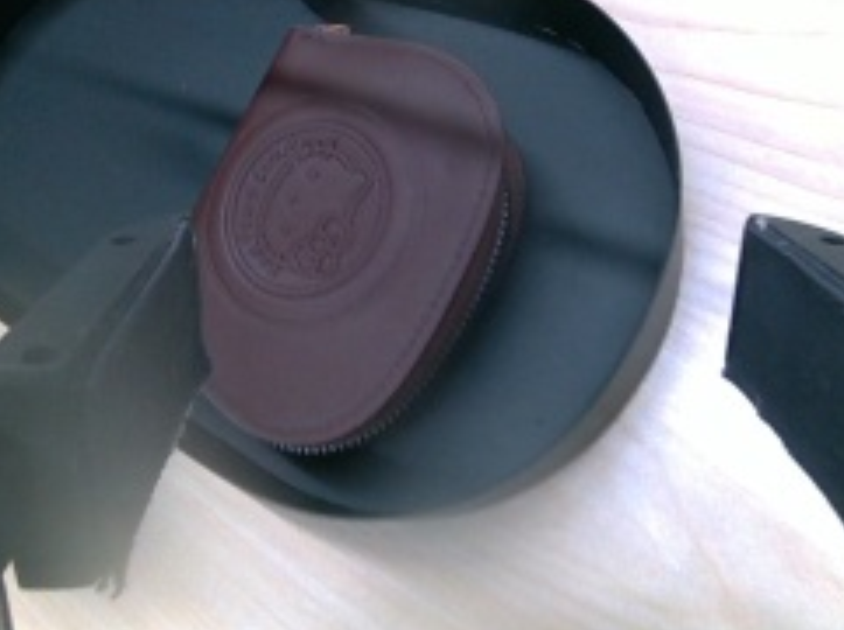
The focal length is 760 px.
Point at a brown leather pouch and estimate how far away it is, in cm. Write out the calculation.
Position in the image: (358, 204)
Edges: (249, 427), (443, 55)
Span in the image = √((443 − 249)² + (427 − 55)²) = 420 px
Actual span ≈ 10.5 cm
Distance = focal length × actual span / span in the image = 760 × 10.5 / 420 = 19.0 cm
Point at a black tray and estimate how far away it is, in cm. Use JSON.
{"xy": [85, 64], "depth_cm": 30.0}
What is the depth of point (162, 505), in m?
0.215
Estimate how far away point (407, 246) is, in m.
0.185
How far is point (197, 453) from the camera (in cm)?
21.4
